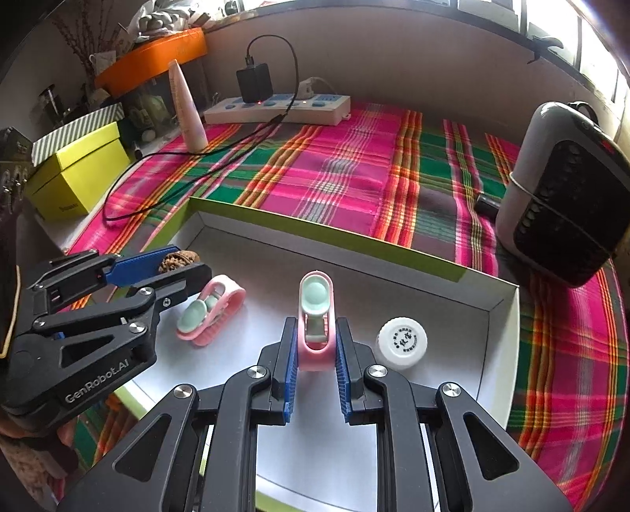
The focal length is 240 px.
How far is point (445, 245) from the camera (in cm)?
16.7
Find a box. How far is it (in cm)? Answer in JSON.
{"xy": [314, 461], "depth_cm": 9.7}
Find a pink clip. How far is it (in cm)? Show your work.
Location: (315, 305)
Opposite edges: (298, 320), (334, 320)
Apparent span = 334 - 298 = 36 px
Actual span ≈ 1.7 cm
Distance = focal length * actual span / apparent span = 240 * 1.7 / 36 = 11.3 cm
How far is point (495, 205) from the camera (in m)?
0.176
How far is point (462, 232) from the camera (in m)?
0.172
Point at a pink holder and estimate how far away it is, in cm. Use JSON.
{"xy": [315, 356], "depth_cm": 10.3}
